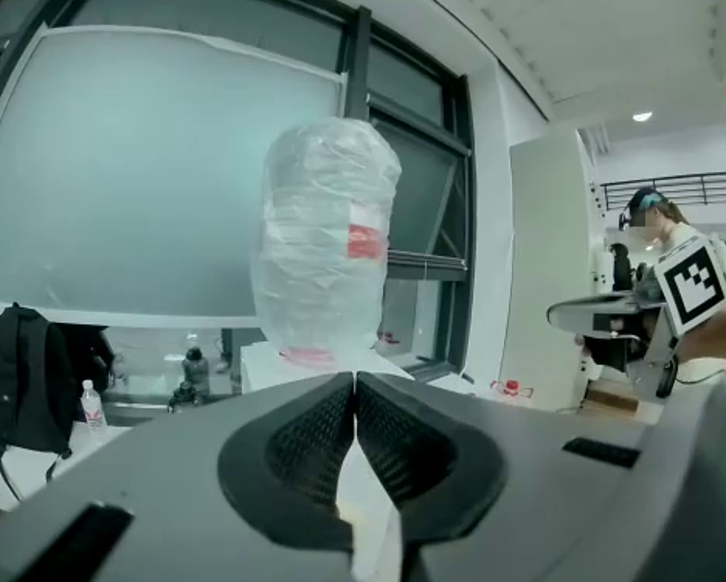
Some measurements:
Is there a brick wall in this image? no
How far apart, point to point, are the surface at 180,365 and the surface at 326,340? about 928 mm
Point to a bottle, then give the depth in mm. 324,242, 360 mm
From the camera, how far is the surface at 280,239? about 361 mm
